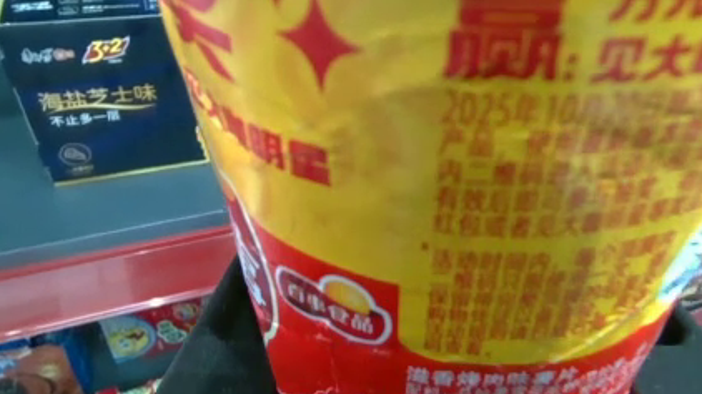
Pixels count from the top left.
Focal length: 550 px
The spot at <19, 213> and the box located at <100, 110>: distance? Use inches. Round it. roughly 3 in
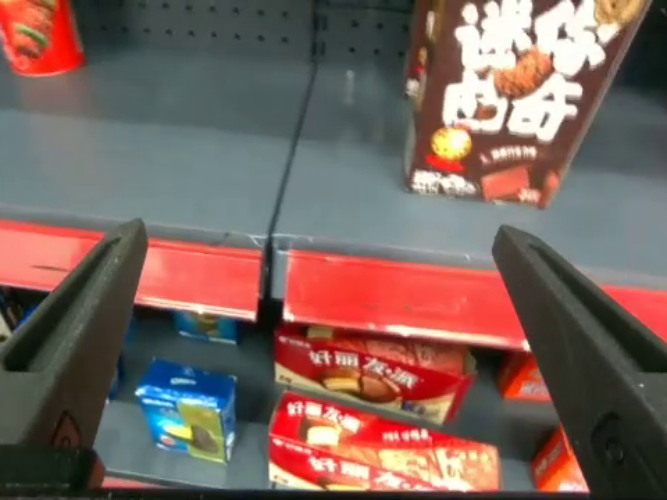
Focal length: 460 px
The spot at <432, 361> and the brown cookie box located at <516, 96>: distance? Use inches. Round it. roughly 15 in
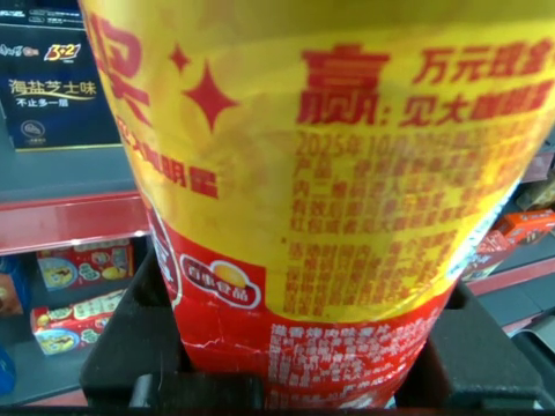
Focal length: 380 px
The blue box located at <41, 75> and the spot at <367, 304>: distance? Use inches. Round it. roughly 12 in
